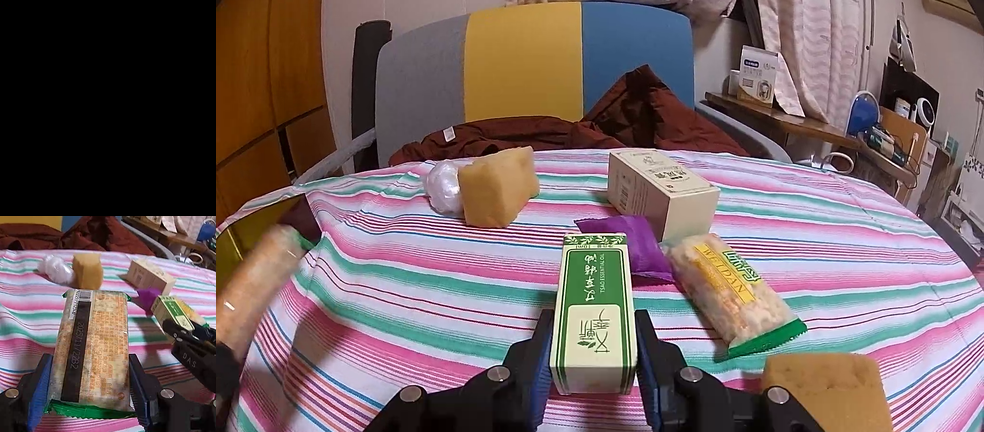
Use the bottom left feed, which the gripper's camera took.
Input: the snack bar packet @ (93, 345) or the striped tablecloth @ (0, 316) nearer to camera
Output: The snack bar packet, it seems.
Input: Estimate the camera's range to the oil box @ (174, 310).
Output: 0.24 meters or so.
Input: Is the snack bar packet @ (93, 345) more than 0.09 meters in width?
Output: no
